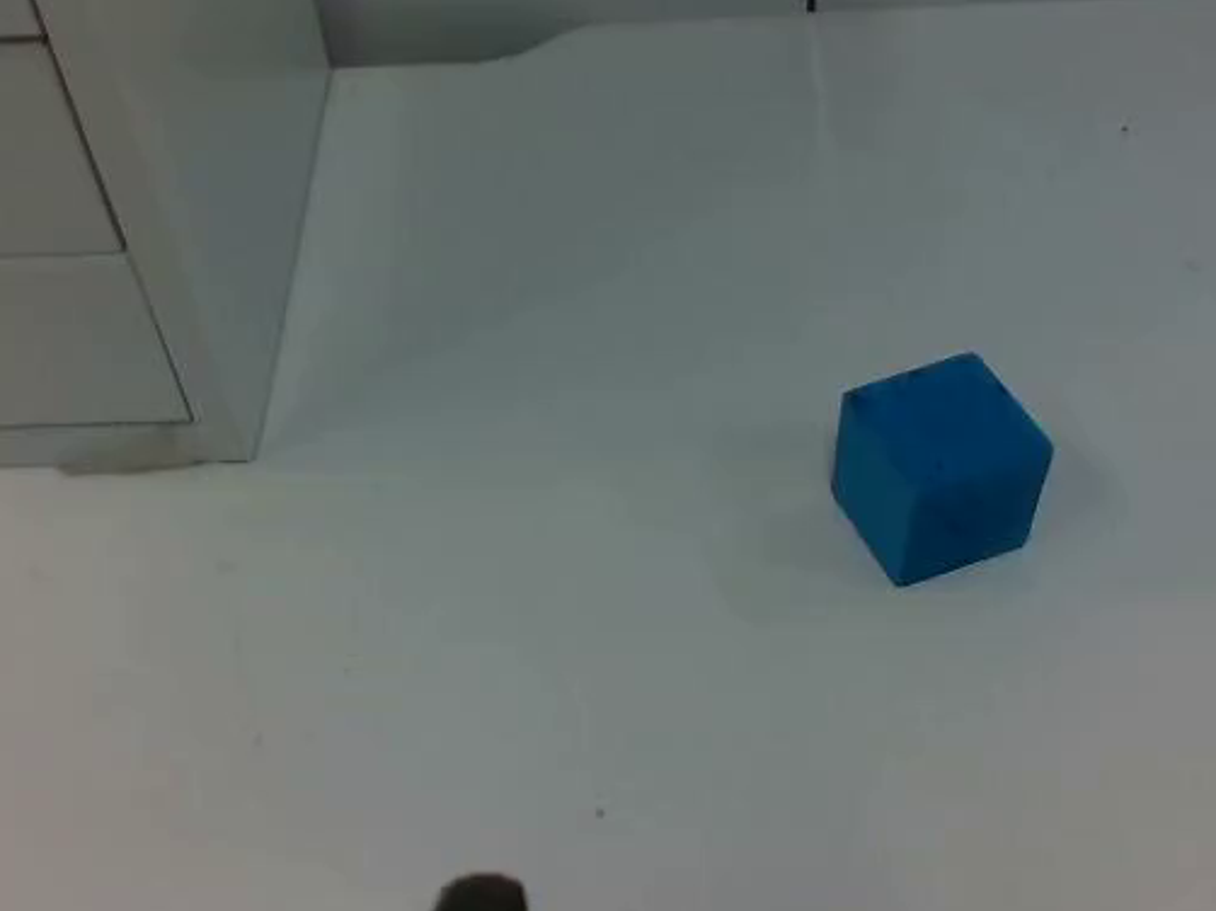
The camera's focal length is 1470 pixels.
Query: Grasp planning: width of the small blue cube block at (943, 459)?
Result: about 7.4 cm
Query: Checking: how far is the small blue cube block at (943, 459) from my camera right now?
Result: about 46.4 cm
